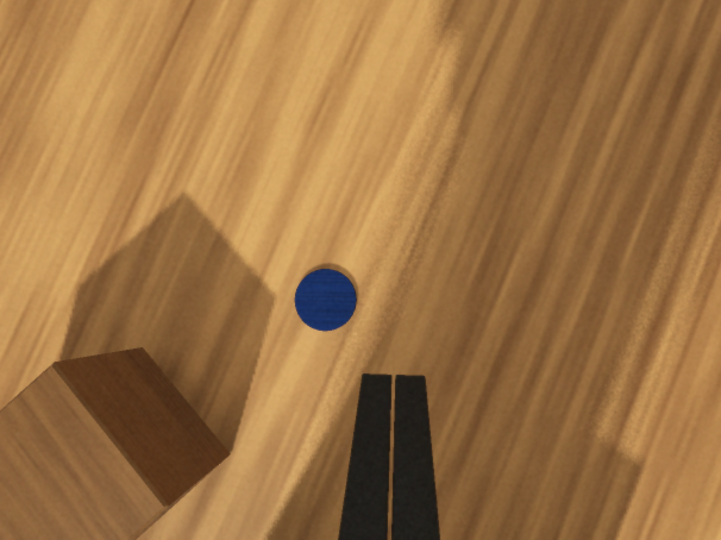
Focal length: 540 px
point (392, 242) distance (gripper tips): 3 inches
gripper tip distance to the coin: 3 inches
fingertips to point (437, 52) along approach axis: 5 inches
